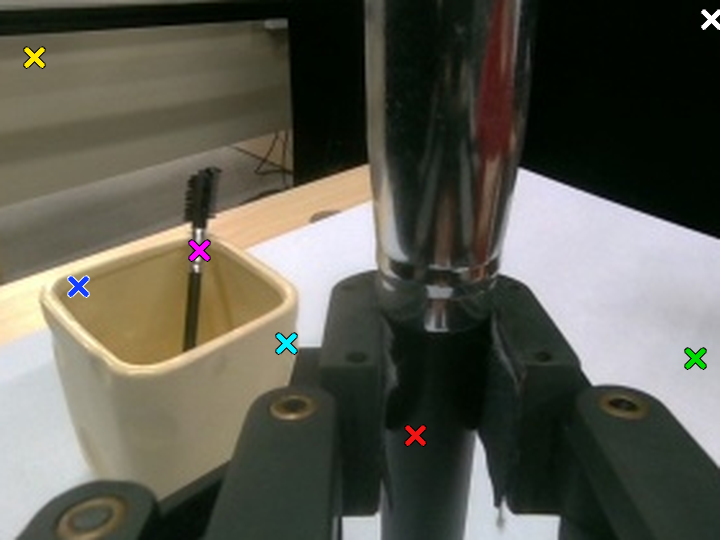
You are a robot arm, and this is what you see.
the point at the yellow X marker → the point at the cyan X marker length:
53.4 inches.
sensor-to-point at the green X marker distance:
15.4 inches.
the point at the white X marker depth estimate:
33.8 inches.
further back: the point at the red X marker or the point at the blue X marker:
The point at the blue X marker.
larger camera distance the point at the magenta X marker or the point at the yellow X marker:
The point at the yellow X marker.
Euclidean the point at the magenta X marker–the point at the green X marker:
13.8 inches.
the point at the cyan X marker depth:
9.0 inches.
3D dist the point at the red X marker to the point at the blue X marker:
7.4 inches.
